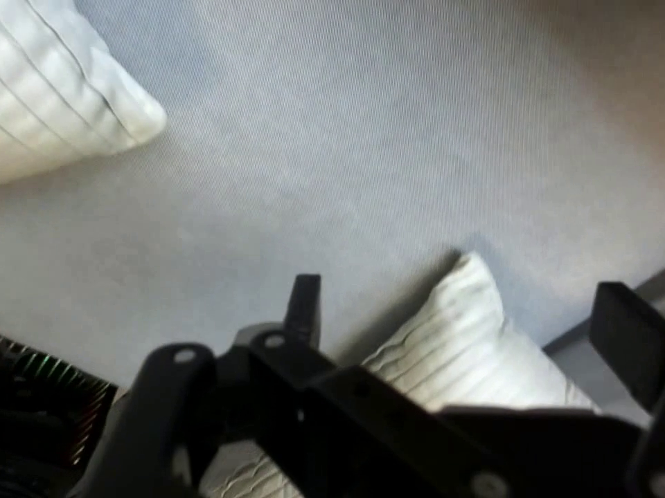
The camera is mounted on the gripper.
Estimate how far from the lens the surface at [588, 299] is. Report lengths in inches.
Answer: 16.4in
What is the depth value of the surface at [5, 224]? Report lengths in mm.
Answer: 364mm
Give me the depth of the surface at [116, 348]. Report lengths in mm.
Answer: 463mm
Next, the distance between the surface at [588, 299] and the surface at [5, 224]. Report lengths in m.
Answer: 0.449m
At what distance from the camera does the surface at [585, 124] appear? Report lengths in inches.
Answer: 12.3in
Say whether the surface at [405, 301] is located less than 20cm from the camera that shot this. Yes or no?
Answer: no
